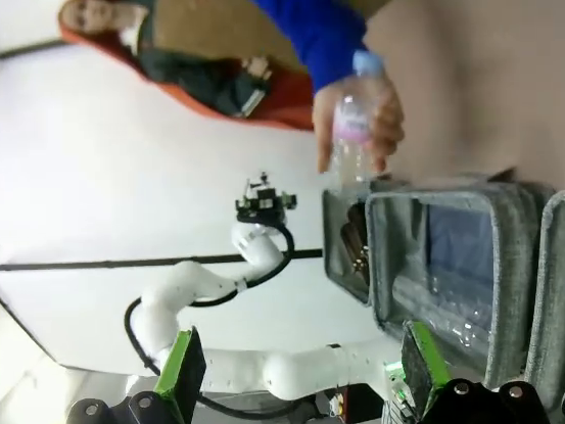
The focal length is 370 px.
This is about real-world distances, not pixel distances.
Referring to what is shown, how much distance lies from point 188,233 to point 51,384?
184.9 centimetres

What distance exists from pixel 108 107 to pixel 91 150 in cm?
16.7

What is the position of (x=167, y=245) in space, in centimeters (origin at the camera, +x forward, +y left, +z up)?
(129.2, 41.6, -11.9)

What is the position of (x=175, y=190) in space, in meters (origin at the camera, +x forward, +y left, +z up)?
(1.266, 0.376, 0.077)

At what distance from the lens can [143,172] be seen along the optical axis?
1.25 metres

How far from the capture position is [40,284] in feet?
4.23

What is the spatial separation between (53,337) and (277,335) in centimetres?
111.8

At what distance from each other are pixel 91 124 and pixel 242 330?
1007 millimetres

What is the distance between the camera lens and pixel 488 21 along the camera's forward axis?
37.6cm

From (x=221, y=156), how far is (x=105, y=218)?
0.48m

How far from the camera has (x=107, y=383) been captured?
9.666 ft

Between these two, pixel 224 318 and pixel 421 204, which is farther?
pixel 224 318

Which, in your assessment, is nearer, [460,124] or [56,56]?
[460,124]

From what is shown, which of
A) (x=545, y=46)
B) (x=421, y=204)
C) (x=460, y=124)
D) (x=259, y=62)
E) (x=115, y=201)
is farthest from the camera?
(x=115, y=201)

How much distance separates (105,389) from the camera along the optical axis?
2881mm

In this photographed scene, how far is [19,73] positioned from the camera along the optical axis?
1.17m

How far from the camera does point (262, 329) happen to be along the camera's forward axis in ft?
4.87

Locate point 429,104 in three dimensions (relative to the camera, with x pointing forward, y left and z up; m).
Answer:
(0.542, -0.232, 0.172)

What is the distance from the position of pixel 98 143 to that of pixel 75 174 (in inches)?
5.79

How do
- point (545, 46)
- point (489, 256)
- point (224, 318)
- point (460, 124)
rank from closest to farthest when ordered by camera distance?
point (545, 46) < point (489, 256) < point (460, 124) < point (224, 318)

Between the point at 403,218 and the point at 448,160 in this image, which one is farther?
the point at 403,218

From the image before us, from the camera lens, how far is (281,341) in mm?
1532

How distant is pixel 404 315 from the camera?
0.58 m
